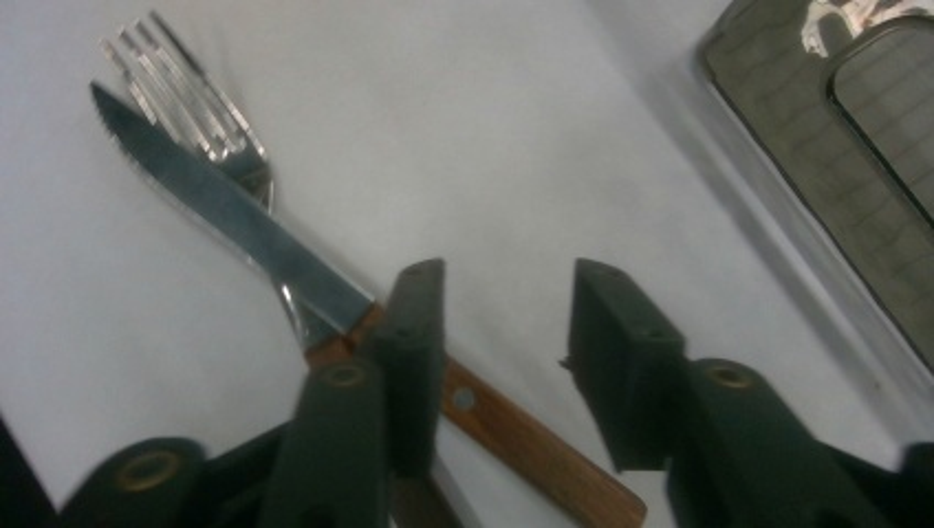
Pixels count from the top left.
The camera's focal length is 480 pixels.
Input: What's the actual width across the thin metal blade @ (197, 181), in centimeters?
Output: 1.4cm.
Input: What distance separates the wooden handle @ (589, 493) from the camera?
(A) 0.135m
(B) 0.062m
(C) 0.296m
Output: (A)
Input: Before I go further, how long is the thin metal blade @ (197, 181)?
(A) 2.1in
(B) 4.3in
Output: (B)
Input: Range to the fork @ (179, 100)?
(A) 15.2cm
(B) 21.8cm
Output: (A)
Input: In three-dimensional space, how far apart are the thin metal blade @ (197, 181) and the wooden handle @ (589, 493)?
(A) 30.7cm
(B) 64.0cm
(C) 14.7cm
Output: (C)
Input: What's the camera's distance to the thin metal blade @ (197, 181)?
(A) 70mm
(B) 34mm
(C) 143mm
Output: (C)
